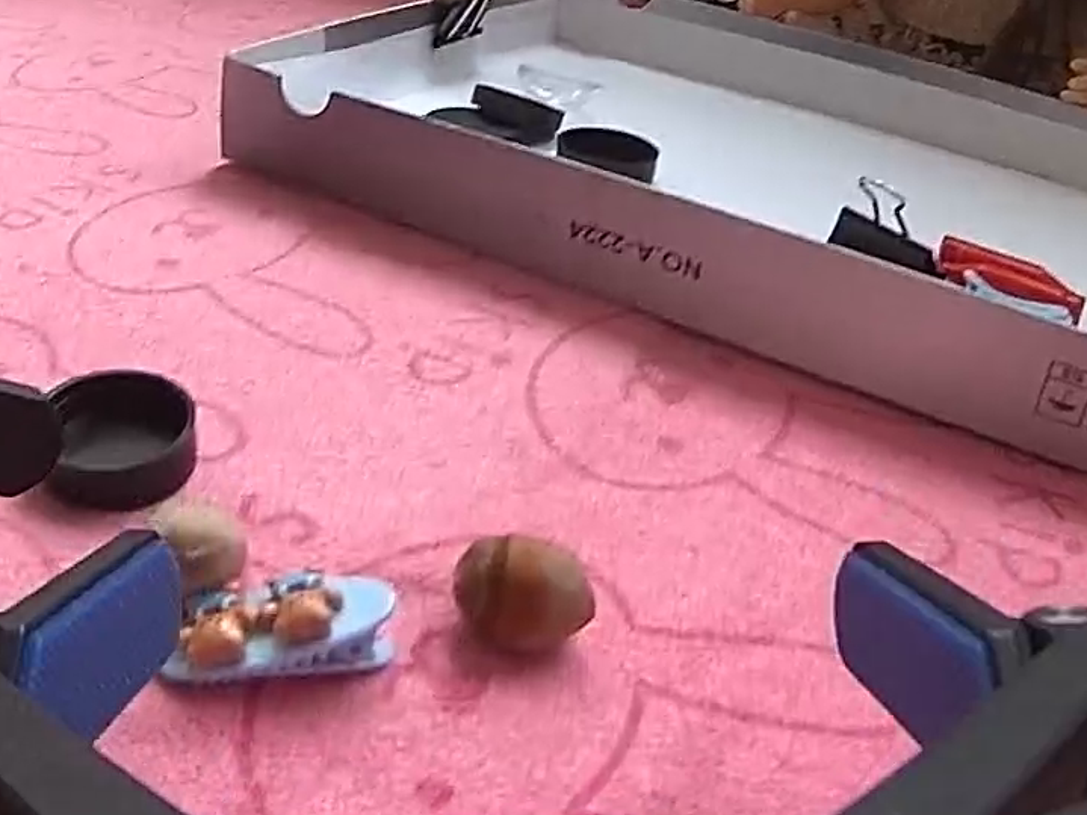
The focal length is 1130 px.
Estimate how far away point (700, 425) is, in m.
0.25
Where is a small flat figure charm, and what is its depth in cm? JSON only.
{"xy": [291, 625], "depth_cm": 16.7}
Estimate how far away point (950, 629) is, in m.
0.10
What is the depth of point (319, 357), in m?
0.26
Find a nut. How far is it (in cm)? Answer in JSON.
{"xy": [525, 591], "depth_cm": 18.0}
